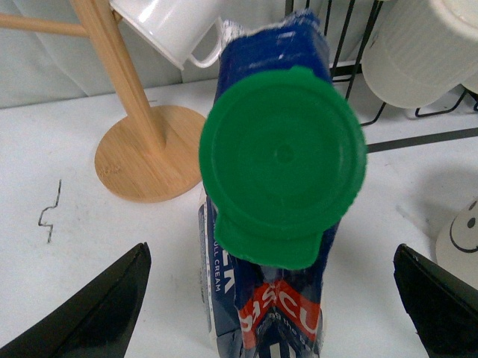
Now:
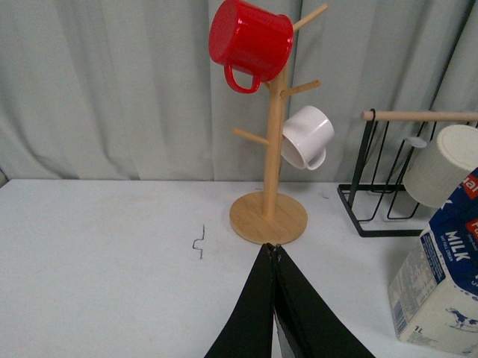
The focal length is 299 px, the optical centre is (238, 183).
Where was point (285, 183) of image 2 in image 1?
[194, 84]
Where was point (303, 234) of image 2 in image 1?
hidden
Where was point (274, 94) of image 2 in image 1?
out of view
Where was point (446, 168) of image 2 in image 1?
[438, 39]
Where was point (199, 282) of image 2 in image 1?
[39, 286]
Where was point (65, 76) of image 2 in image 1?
out of view
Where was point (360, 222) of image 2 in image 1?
hidden
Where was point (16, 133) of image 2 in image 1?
out of view
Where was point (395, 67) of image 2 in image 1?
out of view
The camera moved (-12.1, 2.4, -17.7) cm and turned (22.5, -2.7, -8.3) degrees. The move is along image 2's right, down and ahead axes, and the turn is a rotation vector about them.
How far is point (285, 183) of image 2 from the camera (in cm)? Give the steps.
Match in image 1: (194, 84)
Lens distortion: small
Without the rotation = (194, 84) rotated by (-22.5, 2.7, 8.3) degrees = (216, 201)
Disparity in x = 216 - 285 = -69 px
Pixels from centre = 216 - 238 = -22 px
Depth = (focal length * move right - pixels from centre * move ahead) / disparity = (299 * (-12.1) - (-22) * (-17.7)) / (-69) = (-3617.9 - 389.4) / (-69) = -4007.3 / (-69) = 58.1 cm
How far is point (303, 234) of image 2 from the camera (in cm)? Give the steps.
Match in image 1: hidden, so can't triangulate
Estimated depth ~ 46.0 cm
